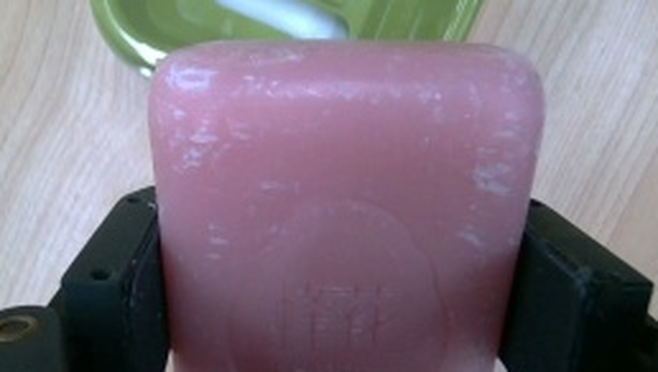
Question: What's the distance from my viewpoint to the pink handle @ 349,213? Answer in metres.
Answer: There isn't a pink handle in this view.

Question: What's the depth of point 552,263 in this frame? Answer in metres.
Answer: 0.076 m.

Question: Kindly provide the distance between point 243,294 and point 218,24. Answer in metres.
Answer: 0.105 m.

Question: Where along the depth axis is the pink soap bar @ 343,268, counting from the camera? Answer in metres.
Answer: 0.075 m.

